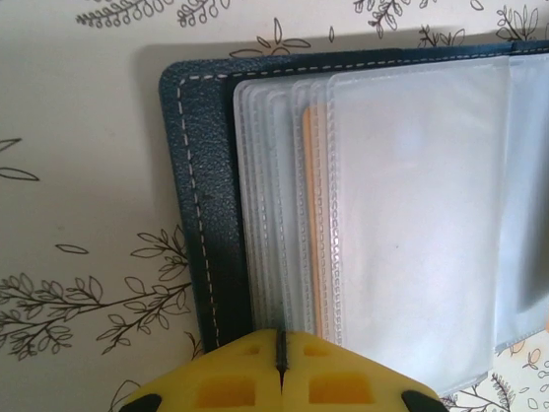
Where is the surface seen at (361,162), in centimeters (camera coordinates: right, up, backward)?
(1.9, 0.9, -8.3)

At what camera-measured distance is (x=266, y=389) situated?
65mm

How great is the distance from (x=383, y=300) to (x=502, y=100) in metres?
0.060

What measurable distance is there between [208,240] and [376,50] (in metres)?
0.061

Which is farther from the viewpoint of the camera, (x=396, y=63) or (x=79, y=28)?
(x=396, y=63)

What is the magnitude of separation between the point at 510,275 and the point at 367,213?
0.070 meters

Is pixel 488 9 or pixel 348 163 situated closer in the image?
pixel 348 163

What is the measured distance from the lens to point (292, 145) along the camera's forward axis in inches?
3.02

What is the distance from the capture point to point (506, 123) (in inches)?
4.05

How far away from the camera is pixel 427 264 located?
0.098 metres

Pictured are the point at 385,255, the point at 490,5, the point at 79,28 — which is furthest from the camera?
the point at 490,5

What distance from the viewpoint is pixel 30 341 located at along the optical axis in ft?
0.247

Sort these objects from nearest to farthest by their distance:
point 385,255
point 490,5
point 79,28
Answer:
point 79,28, point 385,255, point 490,5

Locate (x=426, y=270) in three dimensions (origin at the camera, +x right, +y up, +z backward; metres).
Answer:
(0.039, -0.017, -0.098)

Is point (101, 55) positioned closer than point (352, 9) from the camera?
Yes

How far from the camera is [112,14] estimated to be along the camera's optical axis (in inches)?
2.80

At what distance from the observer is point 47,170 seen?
0.234 feet

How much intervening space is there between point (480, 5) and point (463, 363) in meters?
0.106

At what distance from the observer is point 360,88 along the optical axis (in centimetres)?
7.9

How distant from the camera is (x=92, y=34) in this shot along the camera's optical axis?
7.0cm

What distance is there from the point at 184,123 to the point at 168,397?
50 millimetres

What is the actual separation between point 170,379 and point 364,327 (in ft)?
0.159

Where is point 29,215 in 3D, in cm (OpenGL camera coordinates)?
(-4.6, -0.2, -7.1)
